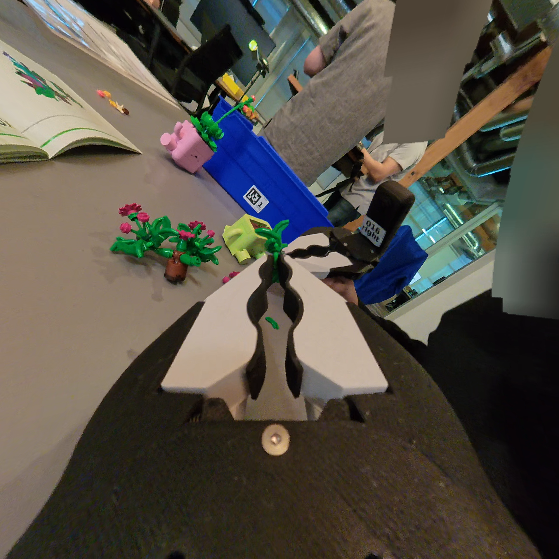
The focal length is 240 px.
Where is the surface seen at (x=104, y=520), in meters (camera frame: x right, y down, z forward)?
(-0.030, 0.041, 0.040)

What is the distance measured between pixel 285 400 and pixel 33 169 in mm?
248

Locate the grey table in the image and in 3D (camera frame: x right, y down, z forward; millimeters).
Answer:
[60,287], at (-116, 4, 124)

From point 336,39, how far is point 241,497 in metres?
1.345

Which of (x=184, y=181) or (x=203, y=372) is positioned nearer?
(x=203, y=372)

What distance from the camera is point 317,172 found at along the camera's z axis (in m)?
1.146

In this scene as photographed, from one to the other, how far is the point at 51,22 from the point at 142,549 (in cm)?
57.2

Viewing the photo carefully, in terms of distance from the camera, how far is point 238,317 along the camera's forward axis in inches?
3.42

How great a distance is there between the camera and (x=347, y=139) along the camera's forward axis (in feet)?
3.426

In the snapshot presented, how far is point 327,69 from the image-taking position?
0.955 meters

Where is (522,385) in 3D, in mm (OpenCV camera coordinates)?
(232, 102, 225)

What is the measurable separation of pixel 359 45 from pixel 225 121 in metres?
0.886

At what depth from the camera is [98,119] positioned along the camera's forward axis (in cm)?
25.2

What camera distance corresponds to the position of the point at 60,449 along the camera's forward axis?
0.293ft

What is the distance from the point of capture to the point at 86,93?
27.6 centimetres

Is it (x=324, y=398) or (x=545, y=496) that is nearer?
(x=324, y=398)

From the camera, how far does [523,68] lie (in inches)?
82.47

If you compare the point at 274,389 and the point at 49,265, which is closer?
the point at 49,265

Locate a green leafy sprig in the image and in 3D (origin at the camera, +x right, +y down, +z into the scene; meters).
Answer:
[274,241], at (-0.003, -0.023, 0.148)
